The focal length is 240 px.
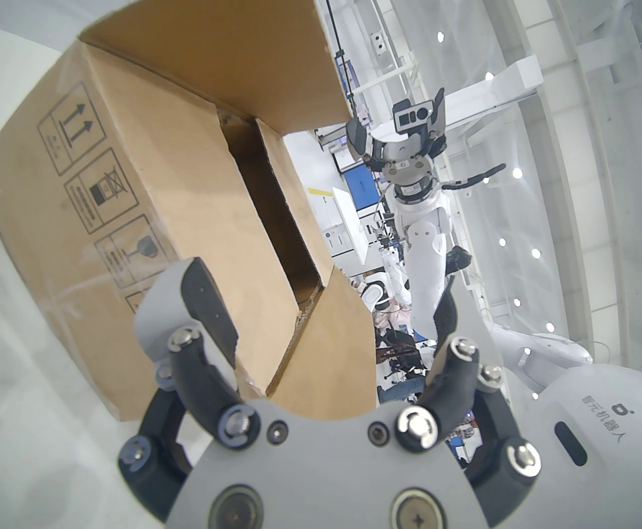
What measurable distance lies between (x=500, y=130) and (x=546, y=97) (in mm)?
1309

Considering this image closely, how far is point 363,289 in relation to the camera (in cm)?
216.7

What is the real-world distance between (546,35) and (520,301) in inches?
222.40

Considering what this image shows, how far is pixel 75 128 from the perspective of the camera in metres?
0.118

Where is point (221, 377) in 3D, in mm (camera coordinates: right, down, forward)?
(-33, 35, 73)

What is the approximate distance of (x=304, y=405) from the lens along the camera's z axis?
182 mm

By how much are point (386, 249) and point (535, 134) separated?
183.03 inches

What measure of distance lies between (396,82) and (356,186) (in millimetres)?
2498

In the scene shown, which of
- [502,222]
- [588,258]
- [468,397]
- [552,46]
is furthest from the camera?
[502,222]

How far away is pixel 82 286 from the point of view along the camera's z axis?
0.497 ft

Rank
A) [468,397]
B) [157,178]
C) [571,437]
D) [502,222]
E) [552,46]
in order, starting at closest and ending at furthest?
[468,397] → [157,178] → [571,437] → [552,46] → [502,222]

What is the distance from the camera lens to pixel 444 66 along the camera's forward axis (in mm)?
4925

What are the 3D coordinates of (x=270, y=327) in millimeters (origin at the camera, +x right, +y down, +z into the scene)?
(-47, 52, 194)

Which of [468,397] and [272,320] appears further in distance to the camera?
[272,320]

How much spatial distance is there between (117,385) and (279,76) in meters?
0.277

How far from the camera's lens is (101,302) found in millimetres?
152

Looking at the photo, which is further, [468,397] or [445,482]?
[468,397]

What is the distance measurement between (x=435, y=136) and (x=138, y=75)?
0.314m

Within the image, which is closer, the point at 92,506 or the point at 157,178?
the point at 157,178

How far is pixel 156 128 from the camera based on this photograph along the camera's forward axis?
138 millimetres

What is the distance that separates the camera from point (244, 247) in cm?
19.1

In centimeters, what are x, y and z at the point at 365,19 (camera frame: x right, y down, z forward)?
(79.1, -525.4, 483.1)

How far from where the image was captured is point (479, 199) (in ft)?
19.406
